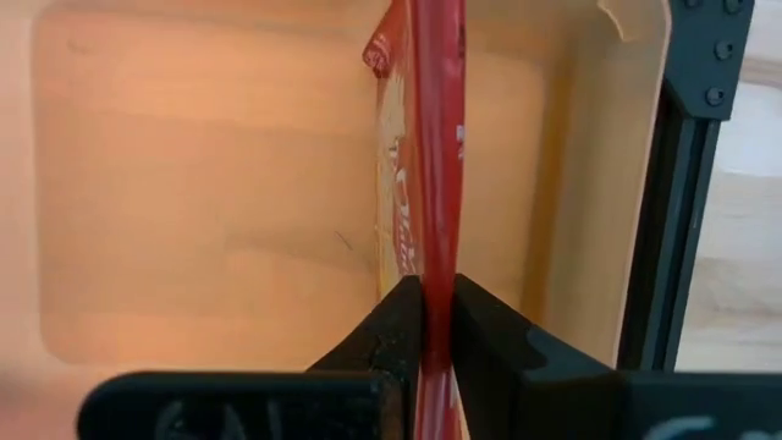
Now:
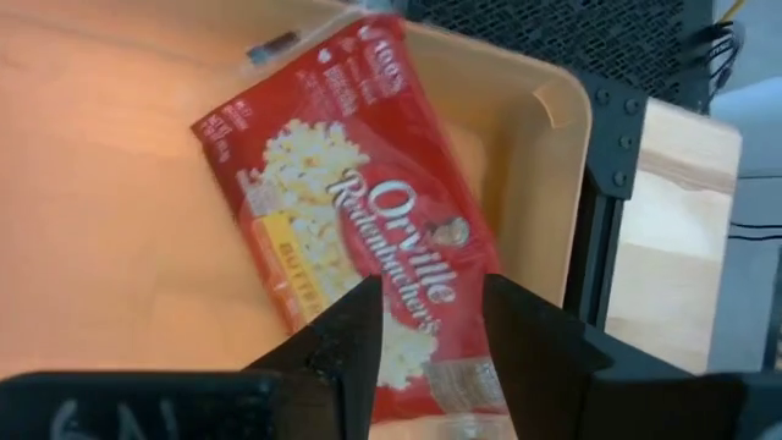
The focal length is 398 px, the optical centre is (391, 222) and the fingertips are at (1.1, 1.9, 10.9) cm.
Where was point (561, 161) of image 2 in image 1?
[633, 83]
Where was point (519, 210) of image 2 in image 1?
[585, 144]
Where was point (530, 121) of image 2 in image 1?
[594, 38]
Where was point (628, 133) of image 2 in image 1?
[727, 38]
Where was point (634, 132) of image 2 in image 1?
[737, 36]
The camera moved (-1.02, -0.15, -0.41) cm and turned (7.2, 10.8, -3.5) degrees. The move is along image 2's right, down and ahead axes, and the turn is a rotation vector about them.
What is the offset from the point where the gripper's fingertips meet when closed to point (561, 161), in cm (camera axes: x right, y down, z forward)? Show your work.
Same point in image 1: (633, 83)
Lens distortion: small
With the camera's turn undone = (633, 83) rotated by (-7.2, -10.8, 3.5) degrees = (540, 158)
Shift in x = 540 - 561 = -21 px
Pixels from centre = 540 - 391 = 149 px
Depth = (focal length * move right - pixels from centre * move ahead) / shift = (398 * (-1.02) - 149 * (-0.41)) / (-21) = (-405.96 - (-61.09)) / (-21) = -344.87 / (-21) = 16.4 cm
Right of the camera = (x - centre x) * depth / focal length = (561 - 391) * 16.4 / 398 = 7.0 cm
Down from the camera = (y - centre y) * depth / focal length = (161 - 222) * 16.4 / 398 = -2.5 cm
Offset = (right, down, depth) - fingertips = (7.0, -2.5, 16.4) - (1.1, 1.9, 10.9) = (5.9, -4.4, 5.5) cm
Is that point where the fingertips would close? no
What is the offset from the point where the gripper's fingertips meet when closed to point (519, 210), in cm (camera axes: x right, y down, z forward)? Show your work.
Same point in image 1: (585, 144)
Lens distortion: small
With the camera's turn undone = (585, 144) rotated by (-7.2, -10.8, 3.5) degrees = (499, 207)
Shift in x = 499 - 519 = -20 px
Pixels from centre = 499 - 391 = 108 px
Depth = (focal length * move right - pixels from centre * move ahead) / shift = (398 * (-1.02) - 108 * (-0.41)) / (-20) = (-405.96 - (-44.28)) / (-20) = -361.68 / (-20) = 18.1 cm
Right of the camera = (x - centre x) * depth / focal length = (519 - 391) * 18.1 / 398 = 5.8 cm
Down from the camera = (y - centre y) * depth / focal length = (210 - 222) * 18.1 / 398 = -0.5 cm
Offset = (right, down, depth) - fingertips = (5.8, -0.5, 18.1) - (1.1, 1.9, 10.9) = (4.7, -2.4, 7.2) cm
Is that point where the fingertips would close? no
